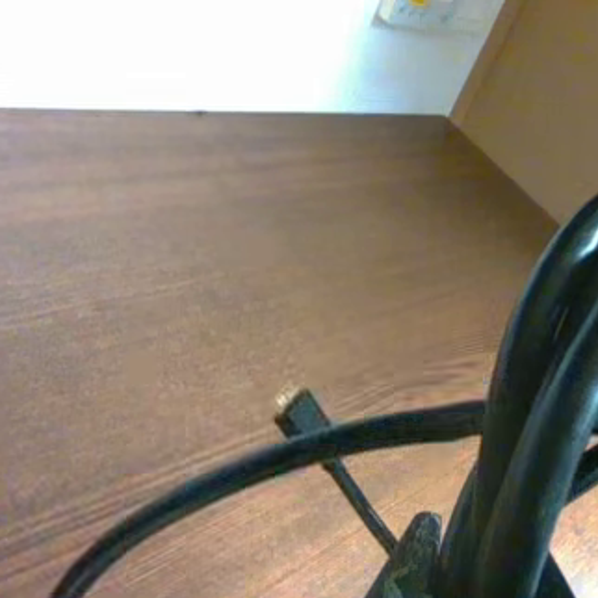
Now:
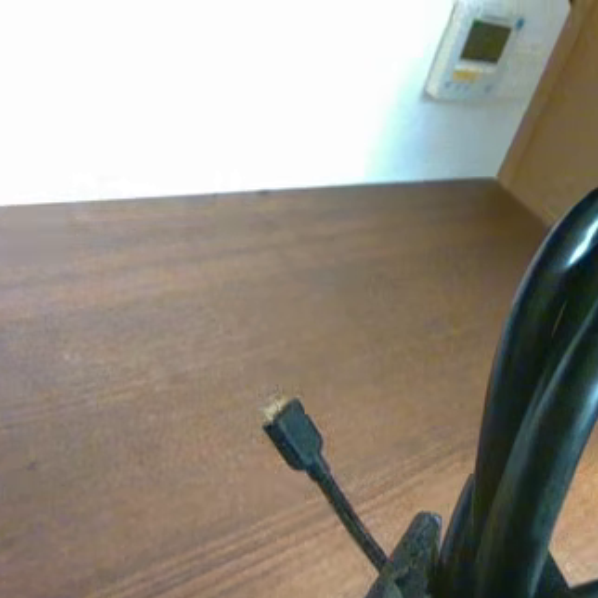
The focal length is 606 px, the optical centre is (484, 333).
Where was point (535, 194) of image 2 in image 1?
[489, 136]
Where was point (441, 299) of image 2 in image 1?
[388, 237]
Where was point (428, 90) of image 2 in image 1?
[380, 13]
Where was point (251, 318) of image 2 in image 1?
[185, 246]
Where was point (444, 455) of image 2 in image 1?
[387, 394]
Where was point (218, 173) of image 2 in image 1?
[148, 88]
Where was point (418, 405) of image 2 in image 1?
[362, 343]
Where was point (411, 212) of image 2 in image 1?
[359, 146]
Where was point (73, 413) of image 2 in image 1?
out of view
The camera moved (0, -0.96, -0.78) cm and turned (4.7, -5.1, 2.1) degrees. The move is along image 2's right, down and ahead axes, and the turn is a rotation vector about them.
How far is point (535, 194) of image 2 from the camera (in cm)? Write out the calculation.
Same point in image 1: (489, 136)
Lens distortion: small
Corrected for the turn = (489, 136) rotated by (-4.7, 5.1, -2.1) degrees = (536, 188)
Shift in y = 188 - 194 = -6 px, too small to triangulate
Depth ≈ 101.8 cm
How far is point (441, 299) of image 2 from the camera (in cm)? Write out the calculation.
Same point in image 1: (388, 237)
Lens distortion: small
Corrected for the turn = (388, 237) rotated by (-4.7, 5.1, -2.1) degrees = (441, 291)
Shift in y = 291 - 299 = -8 px, too small to triangulate
Depth ≈ 71.5 cm
